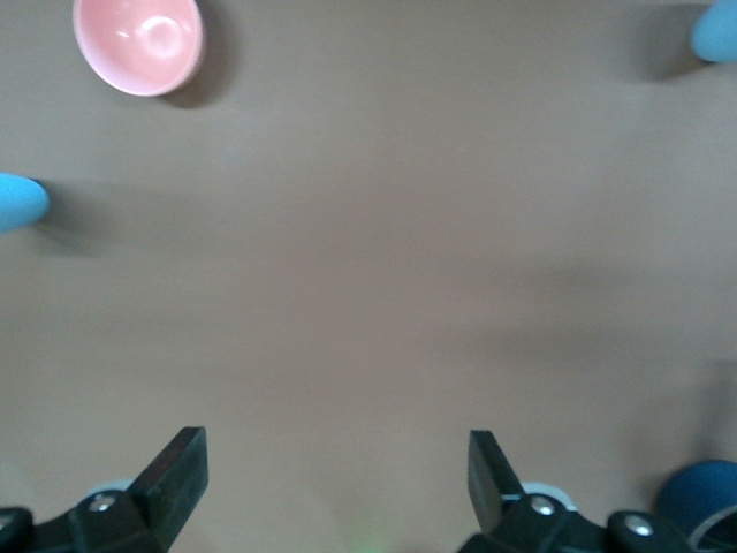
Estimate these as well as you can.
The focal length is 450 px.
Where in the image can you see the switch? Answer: I don't see the switch anywhere in the frame.
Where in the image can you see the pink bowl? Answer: (138, 45)
